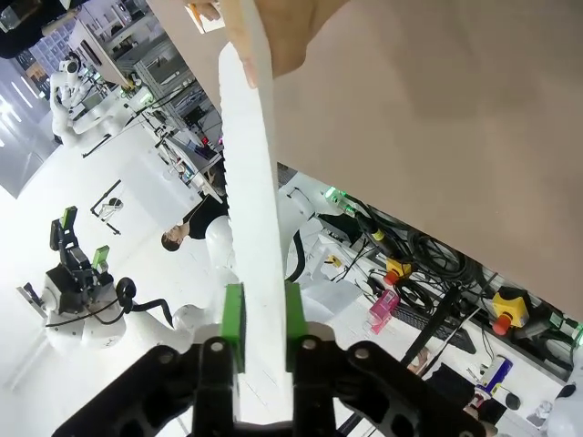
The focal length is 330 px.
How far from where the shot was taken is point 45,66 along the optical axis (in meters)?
3.089

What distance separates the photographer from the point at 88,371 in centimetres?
245.4

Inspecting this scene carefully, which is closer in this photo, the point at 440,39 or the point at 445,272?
the point at 440,39

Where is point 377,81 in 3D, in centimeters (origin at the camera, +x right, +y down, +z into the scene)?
(9.0, -15.4, 32.2)

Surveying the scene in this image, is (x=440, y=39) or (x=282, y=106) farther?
(x=282, y=106)

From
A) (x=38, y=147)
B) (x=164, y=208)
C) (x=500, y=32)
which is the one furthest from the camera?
(x=38, y=147)

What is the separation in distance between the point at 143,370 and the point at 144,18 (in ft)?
7.214

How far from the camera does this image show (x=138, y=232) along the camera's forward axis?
243.4 centimetres

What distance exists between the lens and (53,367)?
2.435 metres

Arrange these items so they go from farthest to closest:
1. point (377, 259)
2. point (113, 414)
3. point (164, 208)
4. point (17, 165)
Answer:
point (17, 165), point (164, 208), point (377, 259), point (113, 414)

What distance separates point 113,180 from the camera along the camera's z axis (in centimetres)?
230.8

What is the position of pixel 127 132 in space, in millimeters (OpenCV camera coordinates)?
(-1287, -730, 2282)

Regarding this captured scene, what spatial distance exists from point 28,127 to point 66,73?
9.183 feet

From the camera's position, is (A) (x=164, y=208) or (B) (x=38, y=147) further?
(B) (x=38, y=147)

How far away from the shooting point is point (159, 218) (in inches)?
96.16

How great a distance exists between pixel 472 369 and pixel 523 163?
1111 millimetres

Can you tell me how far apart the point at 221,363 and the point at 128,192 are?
260.1 centimetres

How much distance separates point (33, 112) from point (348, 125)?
15.280 ft

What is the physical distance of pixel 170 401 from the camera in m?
0.089

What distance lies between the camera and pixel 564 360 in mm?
603

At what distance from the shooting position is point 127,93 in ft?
6.345

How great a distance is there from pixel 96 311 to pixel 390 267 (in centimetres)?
81.1

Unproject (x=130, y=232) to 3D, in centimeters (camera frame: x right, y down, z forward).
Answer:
(-128.7, 5.0, 241.7)
